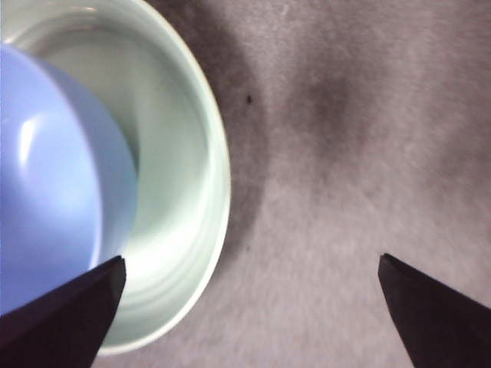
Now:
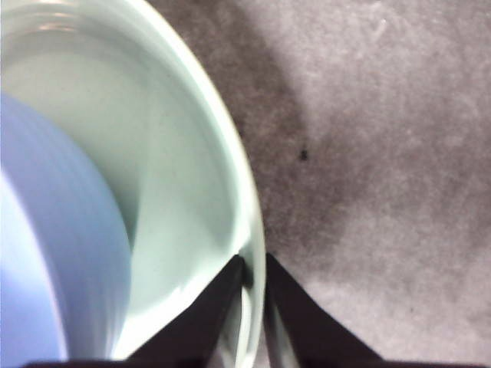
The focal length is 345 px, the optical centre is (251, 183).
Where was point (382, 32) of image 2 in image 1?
[286, 12]
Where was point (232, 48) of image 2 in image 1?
[196, 33]
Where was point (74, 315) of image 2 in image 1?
[102, 188]
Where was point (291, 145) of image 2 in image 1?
[240, 93]
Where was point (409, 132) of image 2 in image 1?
[311, 73]
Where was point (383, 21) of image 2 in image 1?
[286, 6]
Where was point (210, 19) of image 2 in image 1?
[181, 16]
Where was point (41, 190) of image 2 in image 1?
[80, 114]
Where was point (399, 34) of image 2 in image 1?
[296, 12]
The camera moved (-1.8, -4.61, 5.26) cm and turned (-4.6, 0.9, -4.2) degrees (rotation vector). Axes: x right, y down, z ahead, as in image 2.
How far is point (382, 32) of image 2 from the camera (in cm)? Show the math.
Match in image 1: (286, 12)
Lens distortion: small
Corrected for the turn = (286, 12) rotated by (4.6, -0.9, 4.2) degrees = (296, -21)
Parallax in x = 296 - 382 = -86 px
Pixels from centre = 296 - 251 = 45 px
Depth = (focal length × move right - pixels from centre × move ahead) / parallax = (345 × (-1.8) - 45 × 5.26) / (-86) = (-621 - 236.7) / (-86) = -857.7 / (-86) = 10.0 cm
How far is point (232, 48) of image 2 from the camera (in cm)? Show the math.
Match in image 1: (196, 33)
Lens distortion: small
Corrected for the turn = (196, 33) rotated by (4.6, -0.9, 4.2) degrees = (201, -6)
Parallax in y = -6 - 48 = -54 px
Pixels from centre = -6 - 183 = -189 px
Depth = (focal length × move down - pixels from centre × move ahead) / parallax = (345 × (-4.61) - (-189) × 5.26) / (-54) = (-1590.45 - (-994.14)) / (-54) = -596.31 / (-54) = 11.0 cm
